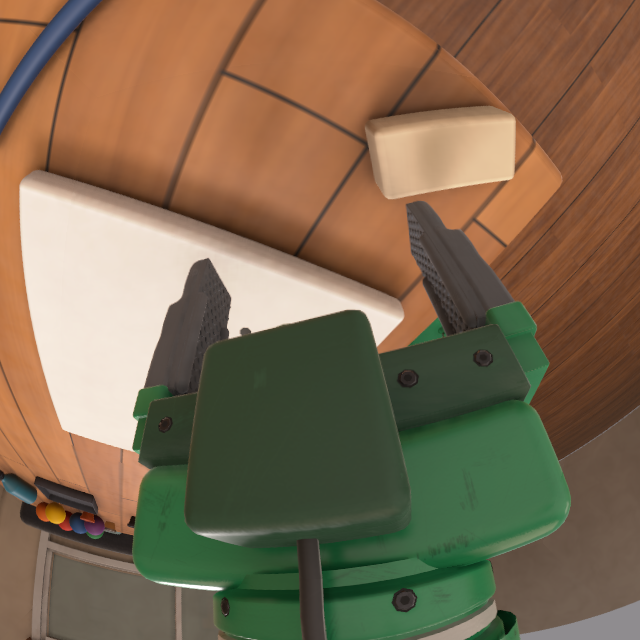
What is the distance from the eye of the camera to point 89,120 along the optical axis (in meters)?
0.13

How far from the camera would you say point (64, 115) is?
12.3 centimetres

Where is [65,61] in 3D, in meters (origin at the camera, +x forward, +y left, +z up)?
(0.101, 0.139, 0.141)

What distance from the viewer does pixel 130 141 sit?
5.71 inches

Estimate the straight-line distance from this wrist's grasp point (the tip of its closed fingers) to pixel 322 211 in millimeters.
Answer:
51

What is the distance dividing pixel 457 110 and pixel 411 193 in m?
0.06

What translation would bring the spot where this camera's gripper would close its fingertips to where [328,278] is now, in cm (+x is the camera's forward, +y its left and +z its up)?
(5.7, -0.9, -0.6)

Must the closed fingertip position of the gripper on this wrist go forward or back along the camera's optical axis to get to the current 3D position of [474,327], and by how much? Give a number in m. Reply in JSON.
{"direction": "back", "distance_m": 0.065}

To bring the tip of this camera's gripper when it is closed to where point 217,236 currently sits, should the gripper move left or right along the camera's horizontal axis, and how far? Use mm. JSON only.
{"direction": "left", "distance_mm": 56}

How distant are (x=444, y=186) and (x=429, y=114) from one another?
0.130 ft

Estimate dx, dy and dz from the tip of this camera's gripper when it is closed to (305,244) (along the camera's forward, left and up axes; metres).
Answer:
(0.053, 0.005, 0.016)

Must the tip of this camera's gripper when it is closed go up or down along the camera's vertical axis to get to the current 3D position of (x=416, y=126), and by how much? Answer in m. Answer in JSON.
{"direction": "up", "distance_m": 0.059}

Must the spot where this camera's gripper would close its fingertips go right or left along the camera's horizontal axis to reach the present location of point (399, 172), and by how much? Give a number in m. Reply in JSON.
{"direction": "right", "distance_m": 0.044}

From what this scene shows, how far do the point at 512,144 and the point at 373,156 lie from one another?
0.08 metres

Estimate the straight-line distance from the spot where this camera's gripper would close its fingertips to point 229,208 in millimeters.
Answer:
68

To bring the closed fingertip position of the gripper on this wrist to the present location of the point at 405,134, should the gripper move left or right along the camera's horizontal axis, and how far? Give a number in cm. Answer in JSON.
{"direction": "right", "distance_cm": 4.4}

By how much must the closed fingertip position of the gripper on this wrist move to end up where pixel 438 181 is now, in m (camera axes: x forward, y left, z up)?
(-0.001, -0.066, 0.040)

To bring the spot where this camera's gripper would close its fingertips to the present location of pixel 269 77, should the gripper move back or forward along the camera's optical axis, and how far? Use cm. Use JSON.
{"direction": "back", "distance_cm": 2.2}

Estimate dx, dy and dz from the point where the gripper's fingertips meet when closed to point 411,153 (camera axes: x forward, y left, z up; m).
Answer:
(-0.012, -0.049, 0.049)

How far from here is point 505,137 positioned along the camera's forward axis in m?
0.14
